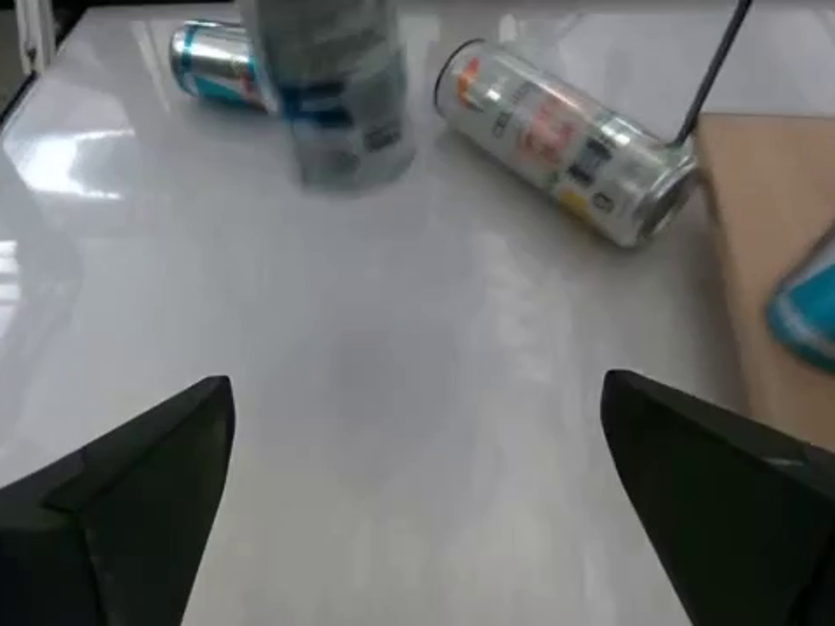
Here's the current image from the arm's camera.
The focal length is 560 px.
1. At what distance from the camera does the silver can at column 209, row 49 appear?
Roughly 38.5 cm.
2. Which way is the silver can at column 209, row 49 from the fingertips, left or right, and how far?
11.7 cm to the left.
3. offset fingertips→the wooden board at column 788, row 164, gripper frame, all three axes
20.9 cm to the right; 2.6 cm up; 19.9 cm forward.
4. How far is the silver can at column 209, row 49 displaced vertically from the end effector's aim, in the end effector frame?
8.9 cm up.
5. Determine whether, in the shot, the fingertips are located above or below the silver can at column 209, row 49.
Below.
